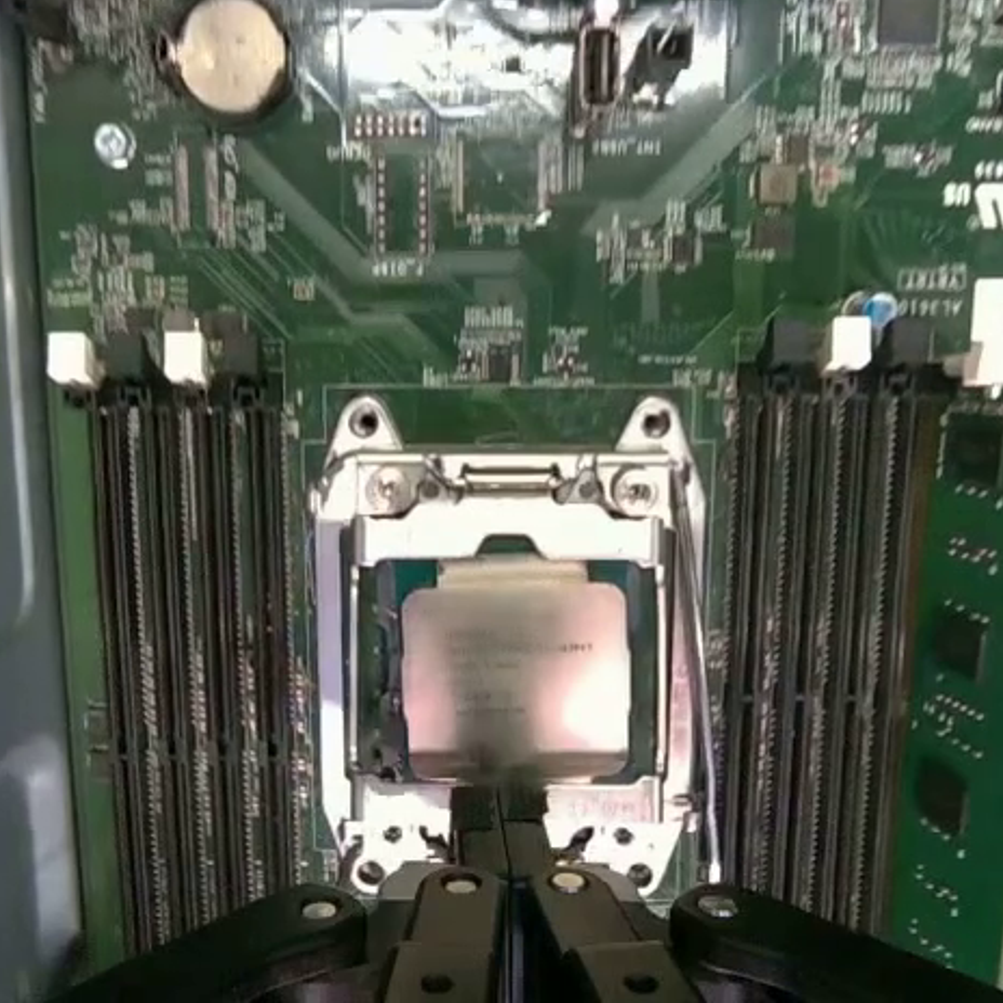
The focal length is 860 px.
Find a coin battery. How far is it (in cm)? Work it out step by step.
Pixel: (225, 59)
Opposite edges: (189, 10), (272, 106)
Size in the image = sqrt((272 - 189)**2 + (106 - 10)**2) = 127 px
Physical size ~ 2.2 cm
Depth = focal length * physical size / size in the image = 860 * 2.2 / 127 = 14.9 cm
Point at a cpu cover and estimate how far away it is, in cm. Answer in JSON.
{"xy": [513, 543], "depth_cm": 16.3}
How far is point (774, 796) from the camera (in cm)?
17.4
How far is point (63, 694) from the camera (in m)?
0.176
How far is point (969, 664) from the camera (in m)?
0.148
